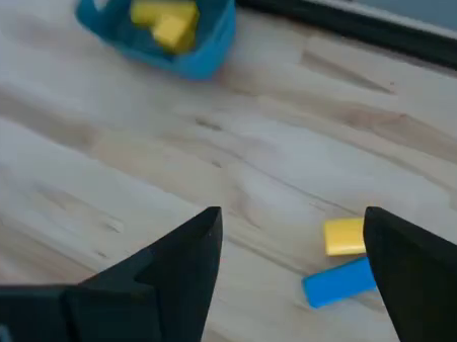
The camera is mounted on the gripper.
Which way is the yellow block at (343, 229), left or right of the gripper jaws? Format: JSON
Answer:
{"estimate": "right"}
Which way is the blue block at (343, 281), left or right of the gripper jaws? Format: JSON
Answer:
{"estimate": "right"}
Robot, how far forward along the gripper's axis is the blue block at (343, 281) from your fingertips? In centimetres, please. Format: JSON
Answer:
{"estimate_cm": 13}
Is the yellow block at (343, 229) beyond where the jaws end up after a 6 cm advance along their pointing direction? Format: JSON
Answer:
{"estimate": true}
